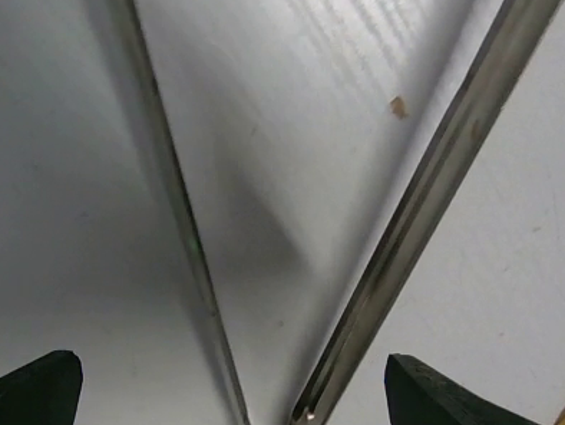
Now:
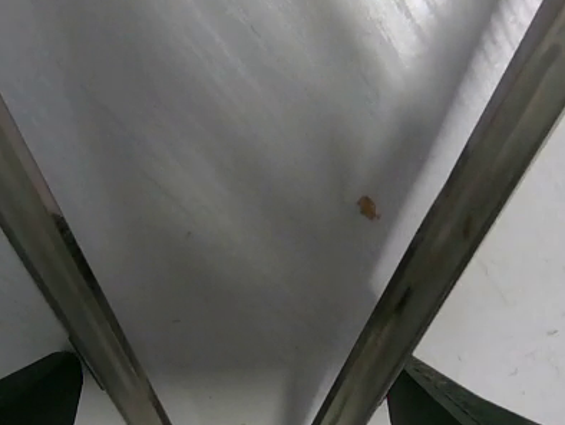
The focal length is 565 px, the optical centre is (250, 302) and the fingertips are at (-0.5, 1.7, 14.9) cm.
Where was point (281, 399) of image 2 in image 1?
[316, 294]
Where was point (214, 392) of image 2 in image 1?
[260, 288]
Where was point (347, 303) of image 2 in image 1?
[377, 198]
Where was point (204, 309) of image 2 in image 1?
[261, 205]
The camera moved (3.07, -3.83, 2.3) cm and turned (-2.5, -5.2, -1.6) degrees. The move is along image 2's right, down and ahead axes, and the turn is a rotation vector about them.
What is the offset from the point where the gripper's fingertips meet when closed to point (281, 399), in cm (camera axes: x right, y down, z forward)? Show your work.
Match in image 1: (316, 294)
Lens distortion: small
Corrected for the turn = (316, 294) rotated by (2.5, 5.2, 1.6) degrees = (369, 272)
Parallax in y = 272 - 399 = -127 px
Pixels from centre = 272 - 302 = -30 px
Depth = (focal length * move down - pixels from centre * move ahead) / parallax = (565 * (-3.83) - (-30) * 2.3) / (-127) = (-2163.95 - (-69)) / (-127) = -2094.95 / (-127) = 16.5 cm
Right of the camera = (x - centre x) * depth / focal length = (281 - 250) * 16.5 / 565 = 0.9 cm
Down from the camera = (y - centre y) * depth / focal length = (399 - 302) * 16.5 / 565 = 2.8 cm
From the fingertips = (right, down, depth) - fingertips = (0.9, 2.8, 16.5) - (-0.5, 1.7, 14.9) = (1.4, 1.1, 1.6) cm
Would the fingertips close on that exact spot? no
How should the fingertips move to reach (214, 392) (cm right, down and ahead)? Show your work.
Match in image 1: (260, 288)
Lens distortion: small
Corrected for the turn = (260, 288) rotated by (2.5, 5.2, 1.6) degrees = (312, 264)
Parallax in y = 264 - 392 = -128 px
Pixels from centre = 264 - 302 = -38 px
Depth = (focal length * move down - pixels from centre * move ahead) / parallax = (565 * (-3.83) - (-38) * 2.3) / (-128) = (-2163.95 - (-87.4)) / (-128) = -2076.55 / (-128) = 16.2 cm
Right of the camera = (x - centre x) * depth / focal length = (214 - 250) * 16.2 / 565 = -1.0 cm
Down from the camera = (y - centre y) * depth / focal length = (392 - 302) * 16.2 / 565 = 2.6 cm
From the fingertips = (right, down, depth) - fingertips = (-1.0, 2.6, 16.2) - (-0.5, 1.7, 14.9) = (-0.5, 0.9, 1.3) cm
Would the fingertips close on that exact spot? maybe
